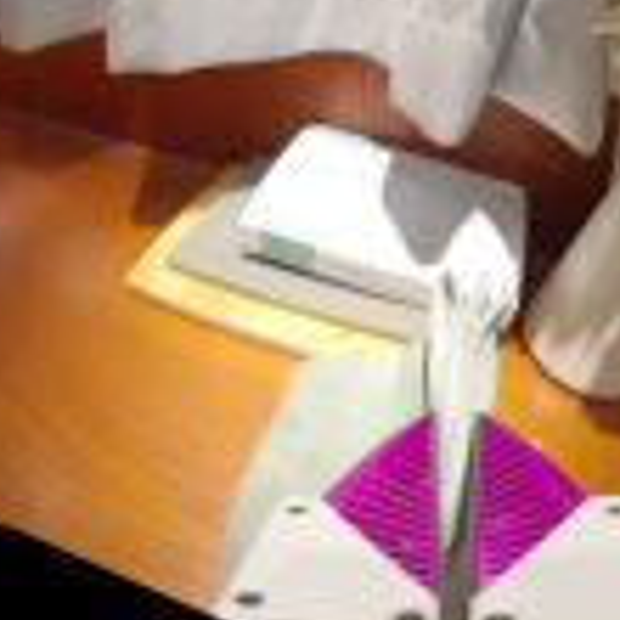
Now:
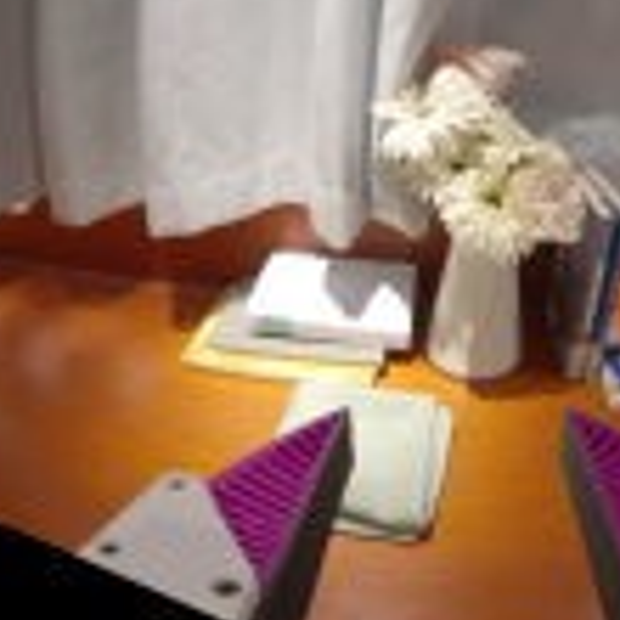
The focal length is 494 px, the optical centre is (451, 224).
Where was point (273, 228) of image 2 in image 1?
[314, 88]
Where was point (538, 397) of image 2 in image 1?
out of view
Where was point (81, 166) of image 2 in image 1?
out of view
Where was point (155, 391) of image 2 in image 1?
[79, 326]
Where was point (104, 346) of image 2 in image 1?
[32, 234]
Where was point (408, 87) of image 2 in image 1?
out of view
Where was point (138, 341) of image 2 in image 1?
[78, 232]
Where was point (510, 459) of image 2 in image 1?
out of view
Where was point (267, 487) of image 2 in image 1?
on the gripper
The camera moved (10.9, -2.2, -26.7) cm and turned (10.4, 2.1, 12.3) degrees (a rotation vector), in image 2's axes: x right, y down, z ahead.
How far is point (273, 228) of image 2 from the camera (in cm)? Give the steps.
Same point in image 1: (314, 88)
Lens distortion: too large to triangulate
Depth by eye ~ 73.4 cm
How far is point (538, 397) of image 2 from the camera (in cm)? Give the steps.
Same point in image 1: out of view, so can't triangulate
Depth by eye ~ 59.4 cm
